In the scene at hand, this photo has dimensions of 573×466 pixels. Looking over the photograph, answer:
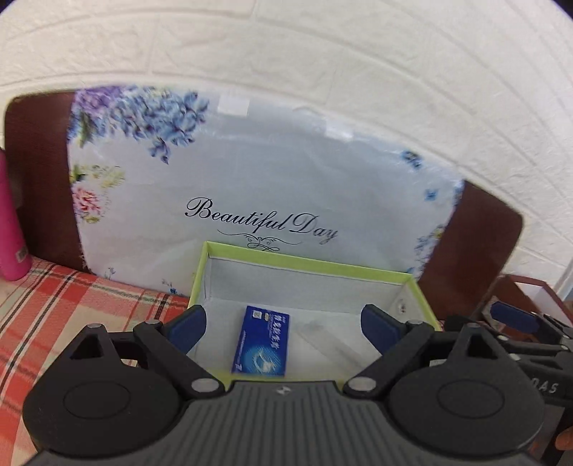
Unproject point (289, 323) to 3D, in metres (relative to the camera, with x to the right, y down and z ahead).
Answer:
(0.008, 0.100, 0.323)

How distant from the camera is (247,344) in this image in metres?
0.284

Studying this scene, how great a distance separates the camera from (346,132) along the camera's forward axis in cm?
25.3

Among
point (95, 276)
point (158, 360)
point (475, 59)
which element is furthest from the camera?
point (95, 276)

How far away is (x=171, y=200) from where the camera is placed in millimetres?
273

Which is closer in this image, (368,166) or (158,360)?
(158,360)

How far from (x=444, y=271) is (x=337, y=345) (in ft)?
0.680

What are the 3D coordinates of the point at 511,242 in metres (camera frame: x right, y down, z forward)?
(0.416, 0.000, 0.351)

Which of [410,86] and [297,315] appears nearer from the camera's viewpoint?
[410,86]

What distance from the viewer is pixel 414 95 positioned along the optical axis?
0.814 feet

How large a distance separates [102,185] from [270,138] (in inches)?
7.87

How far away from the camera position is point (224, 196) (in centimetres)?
27.7

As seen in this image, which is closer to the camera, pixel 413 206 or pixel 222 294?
pixel 413 206

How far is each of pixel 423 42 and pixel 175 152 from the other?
12.14 inches

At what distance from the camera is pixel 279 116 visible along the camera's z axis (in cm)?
24.0

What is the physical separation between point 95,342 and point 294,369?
25.3 cm

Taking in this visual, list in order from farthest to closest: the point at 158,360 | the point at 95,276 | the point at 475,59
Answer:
the point at 95,276 → the point at 475,59 → the point at 158,360

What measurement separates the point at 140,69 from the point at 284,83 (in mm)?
159

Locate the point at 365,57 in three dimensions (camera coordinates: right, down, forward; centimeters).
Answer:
(8.9, -19.8, 22.5)

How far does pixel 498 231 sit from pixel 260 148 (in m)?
0.396

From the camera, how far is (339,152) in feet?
0.857

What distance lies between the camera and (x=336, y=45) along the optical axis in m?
0.218

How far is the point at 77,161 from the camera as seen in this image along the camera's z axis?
230 mm
